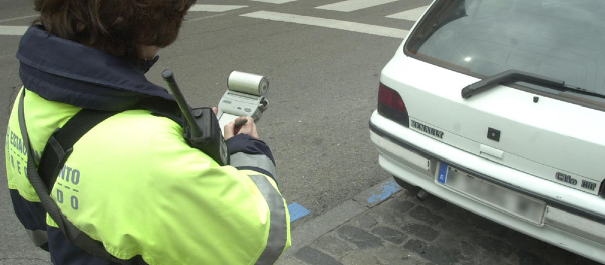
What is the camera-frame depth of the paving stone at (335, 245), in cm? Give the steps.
Opposite edges: (313, 243), (353, 248)
Real size parallel to the image plane ~ 24.0 cm
Apparent size = sqrt((353 - 313)**2 + (248 - 243)**2) = 40 px
Focal length ~ 560 px
Depth = focal length * real size / apparent size = 560 * 24.0 / 40 = 336.0 cm
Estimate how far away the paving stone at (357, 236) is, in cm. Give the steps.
Opposite edges: (341, 227), (380, 246)
Real size parallel to the image plane ~ 26.2 cm
Apparent size = sqrt((380 - 341)**2 + (246 - 227)**2) = 43 px
Depth = focal length * real size / apparent size = 560 * 26.2 / 43 = 341.2 cm
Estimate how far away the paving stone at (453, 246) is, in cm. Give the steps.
Opposite edges: (424, 249), (481, 249)
Real size parallel to the image plane ~ 33.6 cm
Apparent size = 481 - 424 = 57 px
Depth = focal length * real size / apparent size = 560 * 33.6 / 57 = 330.1 cm
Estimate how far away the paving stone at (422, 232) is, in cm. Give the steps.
Opposite edges: (404, 225), (436, 237)
Real size parallel to the image plane ~ 20.9 cm
Apparent size = sqrt((436 - 404)**2 + (237 - 225)**2) = 34 px
Depth = focal length * real size / apparent size = 560 * 20.9 / 34 = 344.2 cm
